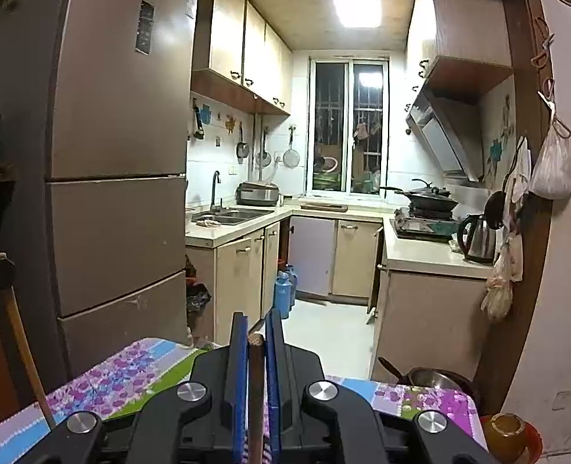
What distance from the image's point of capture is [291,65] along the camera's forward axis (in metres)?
3.203

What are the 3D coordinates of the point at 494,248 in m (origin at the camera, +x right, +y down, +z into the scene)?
(0.957, 0.076, 1.439)

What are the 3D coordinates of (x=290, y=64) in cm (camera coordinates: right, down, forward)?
(7.4, -158.5, 314.8)

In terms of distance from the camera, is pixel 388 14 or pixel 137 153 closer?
pixel 137 153

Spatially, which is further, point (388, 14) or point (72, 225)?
point (388, 14)

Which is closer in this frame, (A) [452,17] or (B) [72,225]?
(B) [72,225]

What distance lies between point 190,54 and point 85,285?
0.847 m

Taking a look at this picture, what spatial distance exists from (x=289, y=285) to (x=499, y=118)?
6.172 ft

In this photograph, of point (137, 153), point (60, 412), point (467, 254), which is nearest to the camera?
point (60, 412)

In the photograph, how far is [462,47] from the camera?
1.244 metres

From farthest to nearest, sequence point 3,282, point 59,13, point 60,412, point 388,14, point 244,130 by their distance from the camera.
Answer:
1. point 244,130
2. point 388,14
3. point 59,13
4. point 60,412
5. point 3,282

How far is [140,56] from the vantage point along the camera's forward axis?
2.940 ft

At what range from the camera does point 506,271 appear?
3.787 ft

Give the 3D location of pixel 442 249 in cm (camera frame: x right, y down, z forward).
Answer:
(79.6, 8.9, 168.6)

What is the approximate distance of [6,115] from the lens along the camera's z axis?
769 mm

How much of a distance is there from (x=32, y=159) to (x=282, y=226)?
236.3 centimetres

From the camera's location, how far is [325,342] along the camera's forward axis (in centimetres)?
234.9

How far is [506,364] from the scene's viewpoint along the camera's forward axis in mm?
1170

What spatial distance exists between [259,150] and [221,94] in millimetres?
1081

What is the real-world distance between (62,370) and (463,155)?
6.945ft

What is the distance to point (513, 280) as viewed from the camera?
112.6 centimetres

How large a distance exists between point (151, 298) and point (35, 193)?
0.514 metres

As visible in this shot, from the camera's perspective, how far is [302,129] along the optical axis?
132.38 inches
